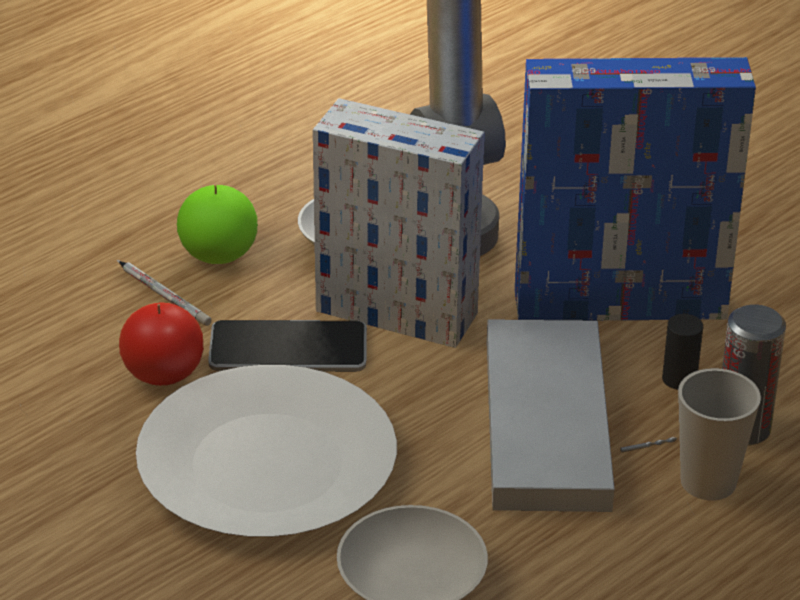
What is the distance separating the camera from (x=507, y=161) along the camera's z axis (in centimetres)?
248.8

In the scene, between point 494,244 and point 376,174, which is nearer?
point 376,174

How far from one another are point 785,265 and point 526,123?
374 millimetres

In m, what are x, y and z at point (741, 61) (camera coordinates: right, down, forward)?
(0.327, -0.228, 2.129)

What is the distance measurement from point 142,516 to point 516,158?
27.30 inches

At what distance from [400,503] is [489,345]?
21.7 cm

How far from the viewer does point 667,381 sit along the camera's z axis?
2.172m

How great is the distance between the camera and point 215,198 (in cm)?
229.0

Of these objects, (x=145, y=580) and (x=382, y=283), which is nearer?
(x=145, y=580)

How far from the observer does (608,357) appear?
221.1 centimetres

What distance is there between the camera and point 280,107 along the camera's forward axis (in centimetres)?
257.3

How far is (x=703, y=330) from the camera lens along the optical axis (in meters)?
2.247

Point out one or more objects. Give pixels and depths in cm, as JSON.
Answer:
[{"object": "phone", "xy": [289, 344], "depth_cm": 221.0}, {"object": "box", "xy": [631, 187], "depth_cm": 215.9}]

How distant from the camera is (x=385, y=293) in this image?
87.19 inches

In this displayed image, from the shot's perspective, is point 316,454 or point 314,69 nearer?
point 316,454

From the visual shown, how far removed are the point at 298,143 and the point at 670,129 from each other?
542mm

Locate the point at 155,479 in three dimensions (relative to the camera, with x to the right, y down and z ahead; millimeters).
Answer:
(-223, 164, 2033)

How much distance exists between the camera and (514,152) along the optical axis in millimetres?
2502
